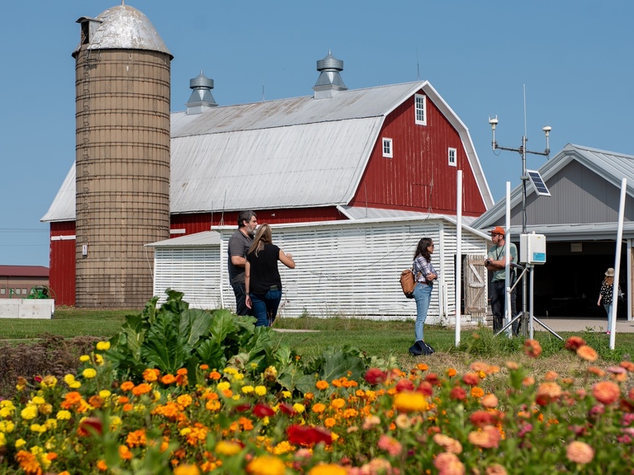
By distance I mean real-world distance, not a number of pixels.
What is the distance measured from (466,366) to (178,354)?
4.15 m

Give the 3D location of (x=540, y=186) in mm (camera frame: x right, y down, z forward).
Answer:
(5098, -1159, 23873)

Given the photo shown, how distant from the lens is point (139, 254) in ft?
123

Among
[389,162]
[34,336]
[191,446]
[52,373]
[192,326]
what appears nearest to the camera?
[191,446]

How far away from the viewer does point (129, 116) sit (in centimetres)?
3776

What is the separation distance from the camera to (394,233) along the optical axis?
26.2 m

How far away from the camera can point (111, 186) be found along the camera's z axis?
123 ft

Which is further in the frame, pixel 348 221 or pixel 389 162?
pixel 389 162

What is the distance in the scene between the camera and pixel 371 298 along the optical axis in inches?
1055

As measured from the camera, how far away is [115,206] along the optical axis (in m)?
37.4

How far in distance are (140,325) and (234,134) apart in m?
34.5

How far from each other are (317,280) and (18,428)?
22230 millimetres

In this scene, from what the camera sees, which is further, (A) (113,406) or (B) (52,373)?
(B) (52,373)

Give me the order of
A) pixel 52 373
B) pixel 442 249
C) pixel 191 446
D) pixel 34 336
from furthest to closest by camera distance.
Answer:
pixel 442 249 > pixel 34 336 > pixel 52 373 > pixel 191 446

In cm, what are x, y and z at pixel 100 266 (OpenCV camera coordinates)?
(-772, 104, 3757)

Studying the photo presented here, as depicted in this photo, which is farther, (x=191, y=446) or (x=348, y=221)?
(x=348, y=221)

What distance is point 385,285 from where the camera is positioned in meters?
26.5

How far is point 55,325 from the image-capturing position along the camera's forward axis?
21342 mm

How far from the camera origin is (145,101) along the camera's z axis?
38067mm

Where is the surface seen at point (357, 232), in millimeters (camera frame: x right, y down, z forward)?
(1054, -117, 27047)

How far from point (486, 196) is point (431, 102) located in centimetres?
523

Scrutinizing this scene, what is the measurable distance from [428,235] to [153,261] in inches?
583

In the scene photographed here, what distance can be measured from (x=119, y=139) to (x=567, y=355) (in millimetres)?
28335
